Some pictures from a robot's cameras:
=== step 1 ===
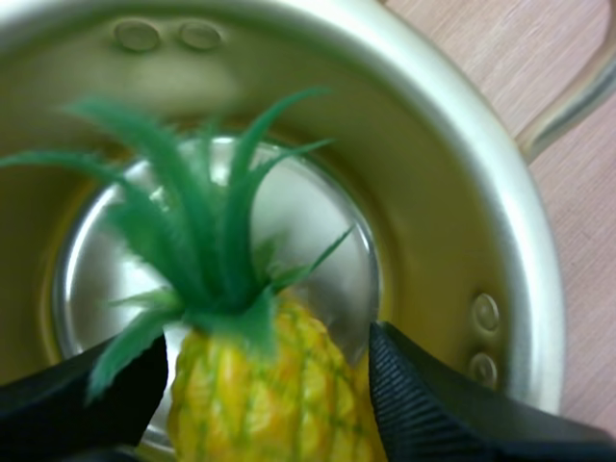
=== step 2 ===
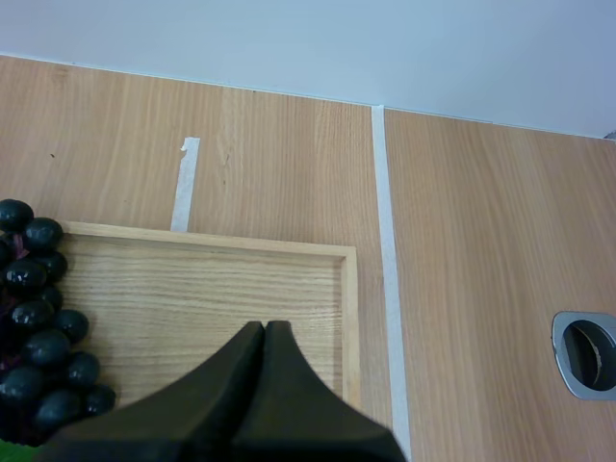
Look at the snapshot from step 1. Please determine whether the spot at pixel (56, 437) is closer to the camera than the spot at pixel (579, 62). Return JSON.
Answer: {"estimate": true}
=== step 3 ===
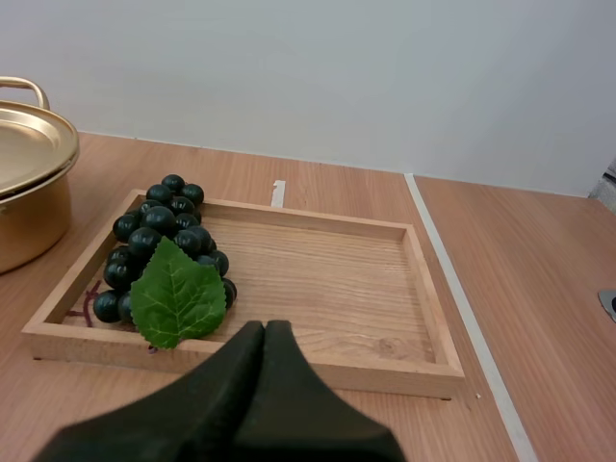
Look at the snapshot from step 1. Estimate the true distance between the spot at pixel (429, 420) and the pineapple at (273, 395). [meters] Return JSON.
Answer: {"estimate_m": 0.035}
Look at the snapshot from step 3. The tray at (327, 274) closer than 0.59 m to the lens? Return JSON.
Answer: {"estimate": true}
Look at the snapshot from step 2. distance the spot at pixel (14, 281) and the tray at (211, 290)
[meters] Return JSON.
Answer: {"estimate_m": 0.110}
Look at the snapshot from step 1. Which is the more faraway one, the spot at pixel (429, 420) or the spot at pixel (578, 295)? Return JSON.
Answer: {"estimate": "spot at pixel (578, 295)"}
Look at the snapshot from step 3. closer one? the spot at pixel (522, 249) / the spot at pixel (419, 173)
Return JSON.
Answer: {"estimate": "spot at pixel (522, 249)"}
